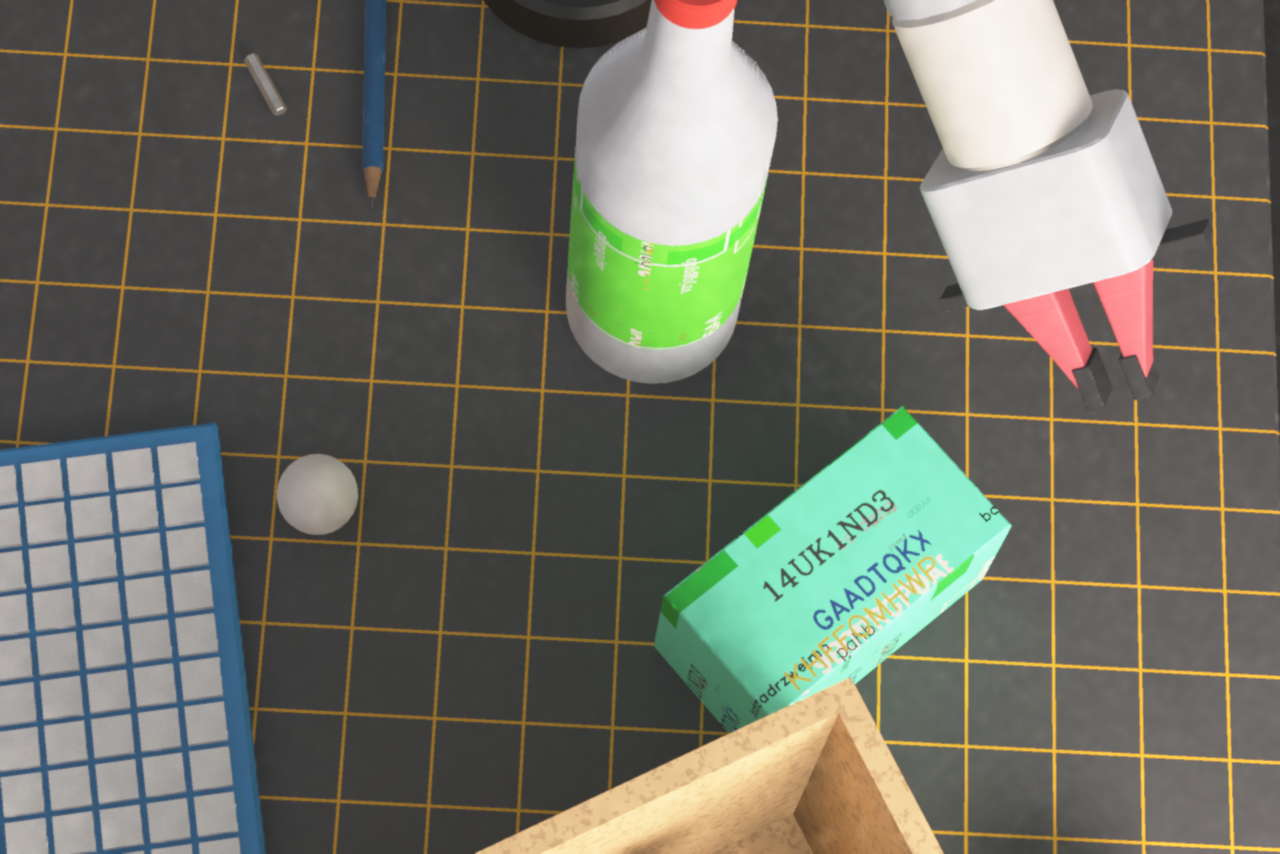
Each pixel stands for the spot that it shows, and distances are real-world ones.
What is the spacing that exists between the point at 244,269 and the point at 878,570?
318mm

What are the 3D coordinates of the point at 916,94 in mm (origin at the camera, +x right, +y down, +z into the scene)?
(126, -151, 1324)

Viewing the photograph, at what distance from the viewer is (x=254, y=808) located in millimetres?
1183

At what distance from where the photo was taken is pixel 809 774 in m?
1.136

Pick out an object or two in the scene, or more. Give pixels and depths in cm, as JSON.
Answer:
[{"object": "box", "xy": [831, 577], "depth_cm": 116.5}, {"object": "bottle", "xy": [667, 193], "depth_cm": 109.1}]

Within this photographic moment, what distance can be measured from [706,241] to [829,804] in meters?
0.223

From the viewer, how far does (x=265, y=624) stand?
1224 mm

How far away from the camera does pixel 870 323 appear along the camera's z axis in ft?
4.214

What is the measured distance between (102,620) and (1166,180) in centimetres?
51.0

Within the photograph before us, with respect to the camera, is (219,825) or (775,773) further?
(219,825)

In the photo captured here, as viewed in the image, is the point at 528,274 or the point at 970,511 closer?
the point at 970,511

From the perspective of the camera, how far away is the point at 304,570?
123.3 centimetres

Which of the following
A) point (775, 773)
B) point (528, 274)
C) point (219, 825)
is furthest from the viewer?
point (528, 274)

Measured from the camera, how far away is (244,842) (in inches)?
46.38

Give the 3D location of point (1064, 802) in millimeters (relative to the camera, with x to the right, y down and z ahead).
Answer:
(177, 156, 1215)

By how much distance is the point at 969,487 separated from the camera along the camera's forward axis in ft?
3.874

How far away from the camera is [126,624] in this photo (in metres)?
1.207

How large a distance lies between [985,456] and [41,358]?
0.411 meters
